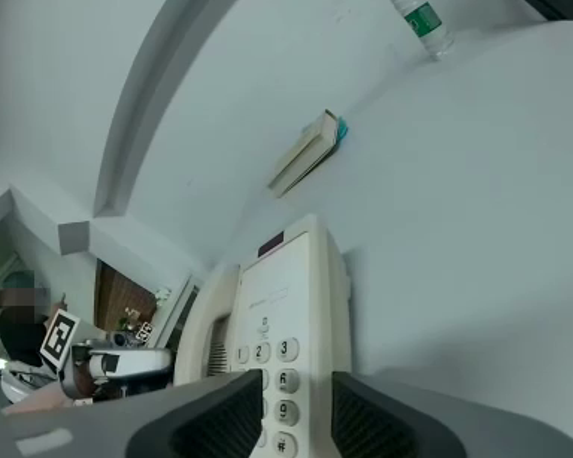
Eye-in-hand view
The keypad at [276, 382] and point [323, 243]: which one is nearer to the camera? -> keypad at [276, 382]
How far from the camera would you say point [224, 157] is? Use millimetres. Just the number. -> 1039
What's the depth of point [361, 333] in this frame? Use millimetres. Just the number. -> 154
how far away is point [118, 284] from the camera in this shot
Use millimetres. Just the number. -> 2071
which one is more distant point [223, 346] or point [166, 91] -> point [166, 91]
How distant is point [223, 346] from the keypad at [276, 382]? Use millimetres. Just the number. -> 72
How far does the camera sit from point [508, 302]? Use millimetres. Just the number. -> 86
Give an estimate of the distance between point [361, 333] and point [224, 157]. Use millimetres. Just the number. -> 1036
